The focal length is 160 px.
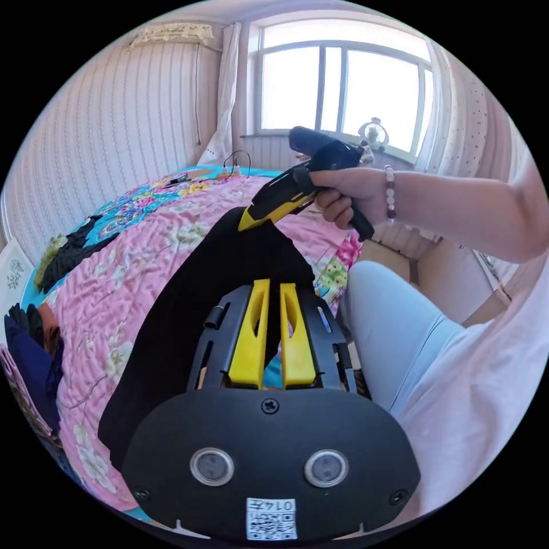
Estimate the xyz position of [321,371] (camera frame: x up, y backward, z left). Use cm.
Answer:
(-4.0, -6.2, -2.0)

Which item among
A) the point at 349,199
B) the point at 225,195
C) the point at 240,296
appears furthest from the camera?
the point at 225,195

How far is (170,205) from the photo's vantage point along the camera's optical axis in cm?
70.0

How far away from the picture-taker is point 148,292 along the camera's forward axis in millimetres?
329

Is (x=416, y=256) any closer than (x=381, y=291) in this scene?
No

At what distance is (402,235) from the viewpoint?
135.0 centimetres

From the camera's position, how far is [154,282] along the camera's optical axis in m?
0.358

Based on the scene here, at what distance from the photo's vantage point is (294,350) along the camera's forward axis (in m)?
0.072

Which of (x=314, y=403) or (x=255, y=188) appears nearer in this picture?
(x=314, y=403)

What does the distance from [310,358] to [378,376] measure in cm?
29.5

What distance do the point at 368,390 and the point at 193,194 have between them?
3.784 feet

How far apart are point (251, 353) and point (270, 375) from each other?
0.245 meters

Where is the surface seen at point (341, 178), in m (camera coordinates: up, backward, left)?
(0.116, -0.153, -0.075)

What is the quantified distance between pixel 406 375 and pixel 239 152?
2542mm

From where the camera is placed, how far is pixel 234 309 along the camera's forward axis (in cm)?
9.2

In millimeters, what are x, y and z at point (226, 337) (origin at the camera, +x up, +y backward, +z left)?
(-29, -76, 25)

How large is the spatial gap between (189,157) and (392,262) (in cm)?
267.1

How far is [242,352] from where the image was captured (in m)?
0.070

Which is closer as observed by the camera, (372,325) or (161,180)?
(372,325)

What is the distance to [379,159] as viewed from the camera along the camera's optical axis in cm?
105.5

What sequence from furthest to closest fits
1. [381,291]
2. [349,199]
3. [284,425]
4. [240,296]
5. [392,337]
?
[381,291] → [392,337] → [349,199] → [240,296] → [284,425]

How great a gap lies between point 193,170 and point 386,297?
6.380 feet

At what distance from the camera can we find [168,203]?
73.6cm
